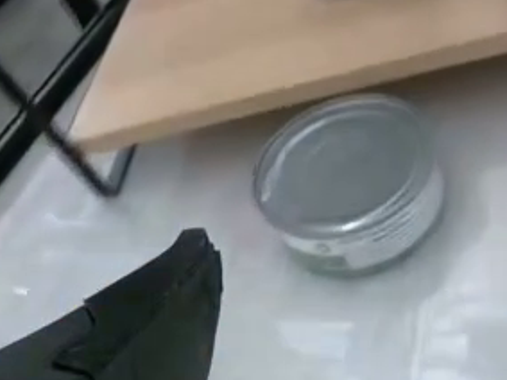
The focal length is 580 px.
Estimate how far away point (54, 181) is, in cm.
39.0
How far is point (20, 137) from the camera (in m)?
0.427
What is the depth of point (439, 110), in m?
0.323
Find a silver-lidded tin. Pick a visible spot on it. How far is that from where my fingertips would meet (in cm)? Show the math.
Where the fingertips would meet: at (372, 260), depth ≈ 11.0 cm
Silver-lidded tin: at (346, 181), depth ≈ 26.0 cm
Ahead = object depth − fingertip depth = 26.0 − 11.0 = 15.0 cm
Right of the fingertips ≈ 0.2 cm
Down from the fingertips ≈ -0.9 cm
Distance = √(ahead² + right² + down²) = √(15.0² + 0.2² + (-0.9)²) = 15.0 cm
